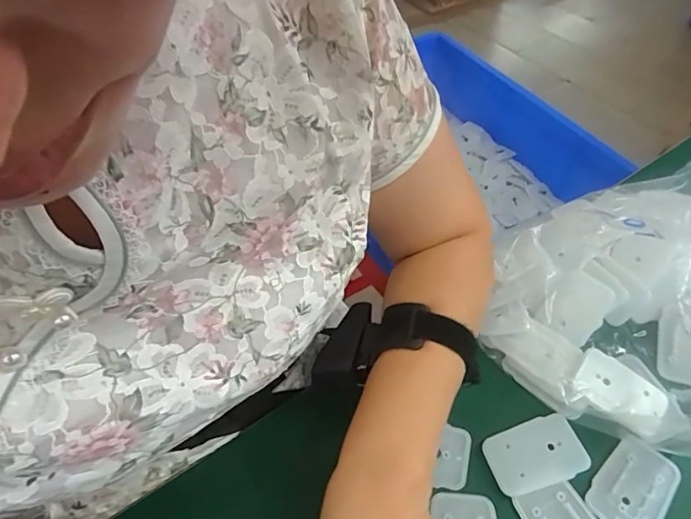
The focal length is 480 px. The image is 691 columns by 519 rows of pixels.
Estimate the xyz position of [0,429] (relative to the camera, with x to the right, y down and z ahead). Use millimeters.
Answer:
(-130, 65, 196)

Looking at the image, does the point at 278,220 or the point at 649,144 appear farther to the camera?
the point at 649,144

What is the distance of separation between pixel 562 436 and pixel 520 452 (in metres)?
0.03

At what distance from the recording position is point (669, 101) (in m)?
1.64

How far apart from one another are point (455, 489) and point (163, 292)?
9.01 inches

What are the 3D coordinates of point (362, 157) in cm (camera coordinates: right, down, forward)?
(1.0, -5.3, 25.5)

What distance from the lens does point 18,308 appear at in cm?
18.7

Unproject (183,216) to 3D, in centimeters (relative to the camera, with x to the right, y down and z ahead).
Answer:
(-6.6, -1.7, 21.0)

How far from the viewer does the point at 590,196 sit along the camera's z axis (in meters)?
0.46

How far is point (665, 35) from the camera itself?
1.82 metres

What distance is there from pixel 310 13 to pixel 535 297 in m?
0.28

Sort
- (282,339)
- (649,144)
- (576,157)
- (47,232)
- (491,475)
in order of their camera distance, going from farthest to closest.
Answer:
(649,144) → (576,157) → (491,475) → (282,339) → (47,232)

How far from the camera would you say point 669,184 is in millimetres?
492

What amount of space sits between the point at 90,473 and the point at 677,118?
1.94 meters

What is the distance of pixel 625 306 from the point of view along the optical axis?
39.0cm

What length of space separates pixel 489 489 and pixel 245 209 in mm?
247

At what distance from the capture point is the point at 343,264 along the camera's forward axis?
0.27m

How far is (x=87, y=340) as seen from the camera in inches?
8.78

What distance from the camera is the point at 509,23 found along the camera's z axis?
6.742 ft

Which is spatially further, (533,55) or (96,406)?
(533,55)

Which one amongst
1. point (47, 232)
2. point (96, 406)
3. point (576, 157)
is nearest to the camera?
point (47, 232)

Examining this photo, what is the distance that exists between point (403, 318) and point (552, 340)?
0.15 meters

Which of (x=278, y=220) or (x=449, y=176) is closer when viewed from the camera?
(x=278, y=220)
